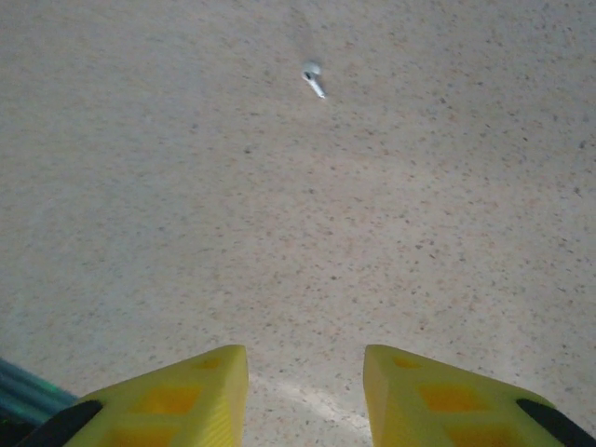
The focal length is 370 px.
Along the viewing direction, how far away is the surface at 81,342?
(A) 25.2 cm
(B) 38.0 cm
(B)
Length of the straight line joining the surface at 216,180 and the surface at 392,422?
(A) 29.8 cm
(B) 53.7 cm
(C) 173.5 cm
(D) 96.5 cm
(A)
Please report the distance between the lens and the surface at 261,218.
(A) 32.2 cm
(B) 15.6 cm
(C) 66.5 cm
(A)
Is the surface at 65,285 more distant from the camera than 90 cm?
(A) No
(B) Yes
(A)
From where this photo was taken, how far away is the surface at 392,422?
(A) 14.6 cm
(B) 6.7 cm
(B)
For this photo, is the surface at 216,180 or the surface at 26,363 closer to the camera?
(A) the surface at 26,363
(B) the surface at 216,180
(B)
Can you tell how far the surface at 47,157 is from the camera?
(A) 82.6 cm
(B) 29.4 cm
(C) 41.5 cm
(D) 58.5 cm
(C)
